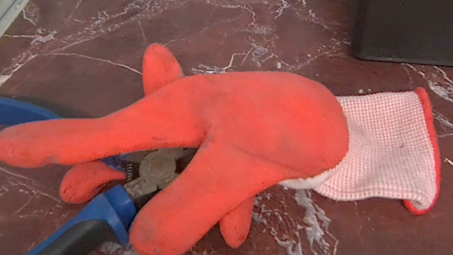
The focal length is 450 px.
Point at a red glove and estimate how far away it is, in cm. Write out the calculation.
Pixel: (264, 123)
Endpoints: (202, 75), (234, 246)
Size in the image = √((234 − 202)² + (246 − 75)²) = 174 px
Real size ≈ 7.7 cm
Depth = focal length × real size / size in the image = 450 × 7.7 / 174 = 19.9 cm
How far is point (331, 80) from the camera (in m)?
0.275
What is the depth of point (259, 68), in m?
0.285
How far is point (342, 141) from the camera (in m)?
0.221
